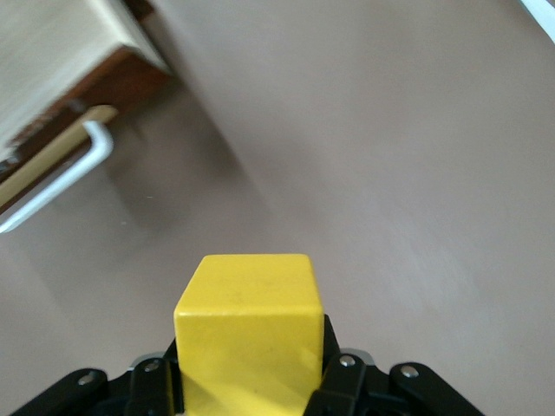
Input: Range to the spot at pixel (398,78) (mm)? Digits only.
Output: 406
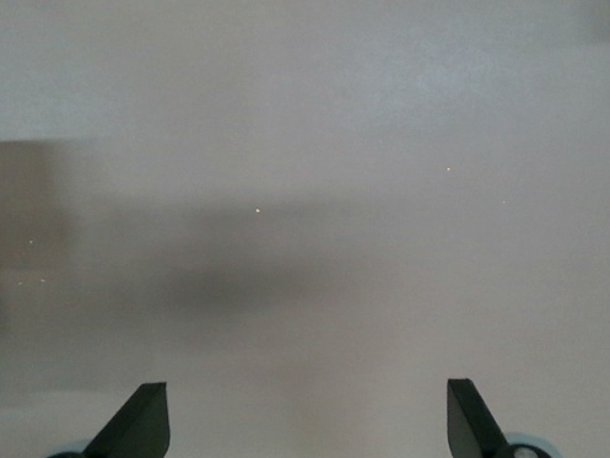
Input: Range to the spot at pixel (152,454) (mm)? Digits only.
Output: 145
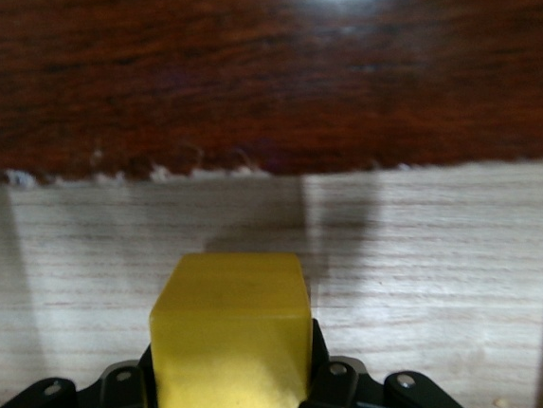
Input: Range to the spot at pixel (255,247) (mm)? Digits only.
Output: 162
